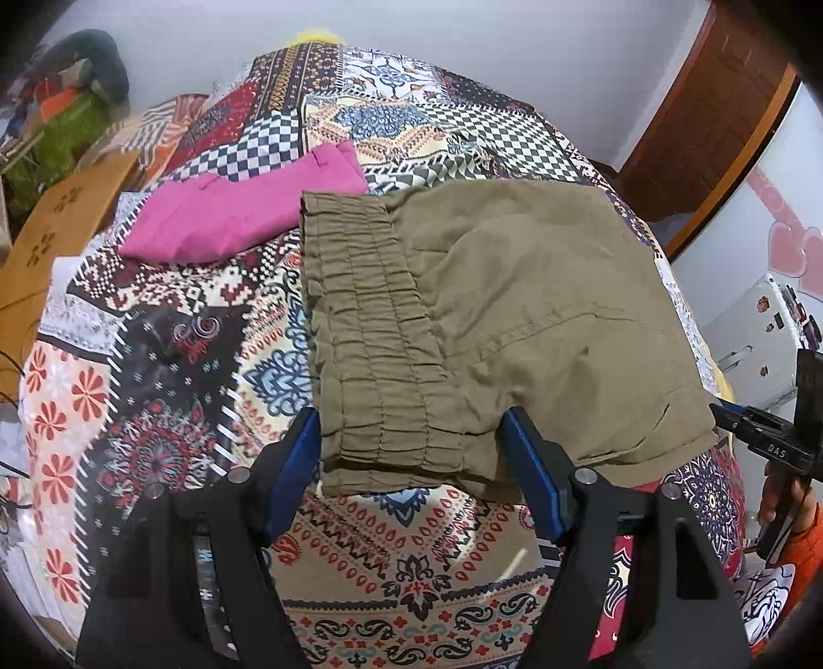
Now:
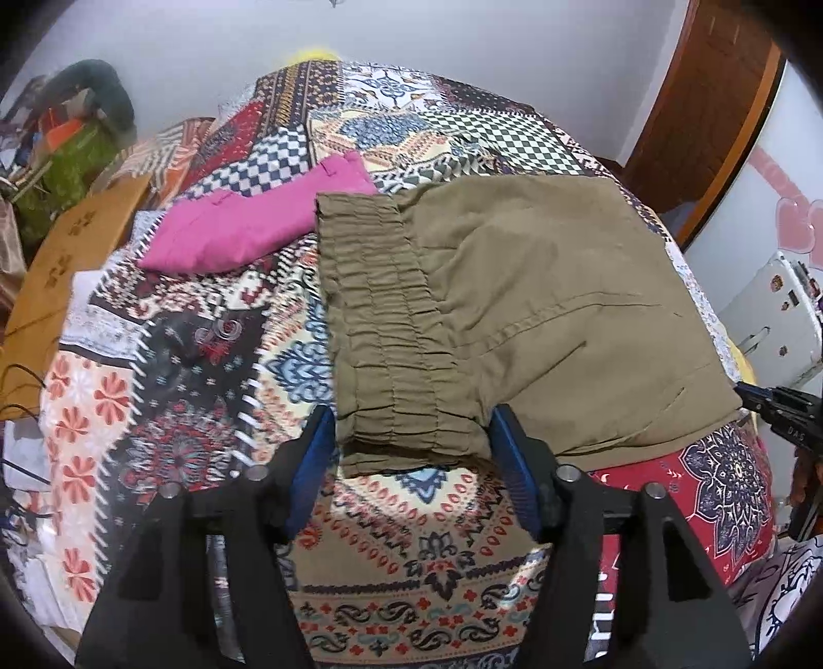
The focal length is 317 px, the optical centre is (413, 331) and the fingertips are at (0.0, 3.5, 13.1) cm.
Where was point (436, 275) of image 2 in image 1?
[426, 278]
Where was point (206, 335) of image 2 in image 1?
[184, 332]
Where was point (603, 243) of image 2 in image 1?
[595, 254]
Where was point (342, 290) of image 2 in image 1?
[327, 293]
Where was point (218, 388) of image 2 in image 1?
[196, 390]
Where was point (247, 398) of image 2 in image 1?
[225, 410]
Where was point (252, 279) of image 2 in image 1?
[233, 275]
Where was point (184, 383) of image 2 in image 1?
[162, 381]
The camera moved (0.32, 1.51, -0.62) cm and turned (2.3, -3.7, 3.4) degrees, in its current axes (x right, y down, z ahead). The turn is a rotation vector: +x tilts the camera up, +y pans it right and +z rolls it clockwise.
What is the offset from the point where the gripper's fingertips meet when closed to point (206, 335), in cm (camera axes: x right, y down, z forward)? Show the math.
Match in image 1: (184, 332)
Lens distortion: too large to triangulate
Estimated depth ≈ 20.5 cm
Right of the camera ≈ -15.8 cm
Down from the camera ≈ 0.3 cm
From the fingertips = (right, down, depth) - fingertips = (-15.8, 0.3, 20.5) - (0.0, 3.5, 13.1) = (-15.8, -3.2, 7.4) cm
Between the fingers? no
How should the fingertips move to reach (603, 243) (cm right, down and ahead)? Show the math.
Match in image 1: (595, 254)
Lens distortion: too large to triangulate
Estimated depth ≈ 26.0 cm
Right of the camera ≈ 18.5 cm
Down from the camera ≈ -8.6 cm
From the fingertips = (right, down, depth) - fingertips = (18.5, -8.6, 26.0) - (0.0, 3.5, 13.1) = (18.5, -12.1, 12.9) cm
Between the fingers? no
